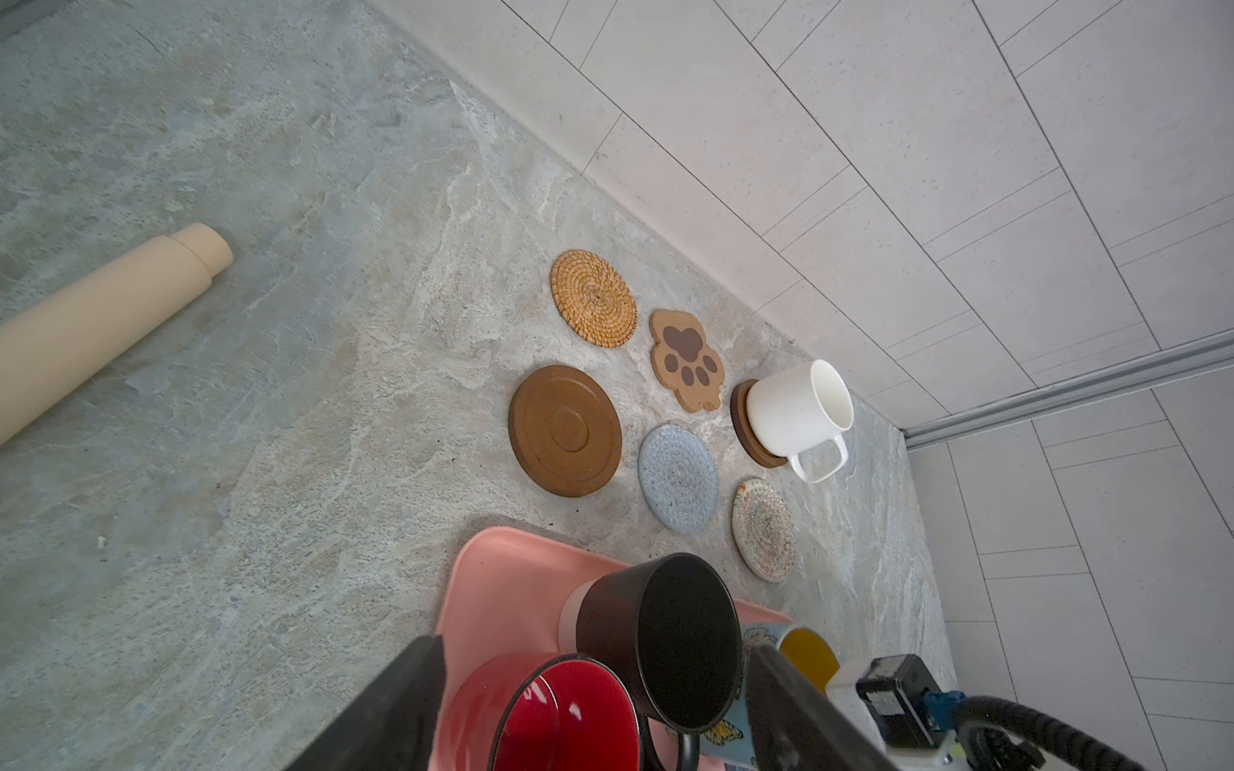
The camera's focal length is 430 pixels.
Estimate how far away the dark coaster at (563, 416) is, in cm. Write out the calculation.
Real span ≈ 10.8 cm
Edges: (535, 372), (594, 490)
Apparent span = √((594 − 535)² + (490 − 372)²) = 132 px
Depth = focal length × real span ÷ apparent span = 430 × 10.8 ÷ 132 = 35.2 cm
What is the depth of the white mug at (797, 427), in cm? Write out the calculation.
Real span ≈ 11.3 cm
Edges: (759, 441), (852, 408)
Apparent span = √((852 − 759)² + (441 − 408)²) = 99 px
Depth = focal length × real span ÷ apparent span = 430 × 11.3 ÷ 99 = 49.1 cm
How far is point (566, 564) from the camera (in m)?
0.335
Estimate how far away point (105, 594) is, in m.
0.202
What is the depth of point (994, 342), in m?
0.667
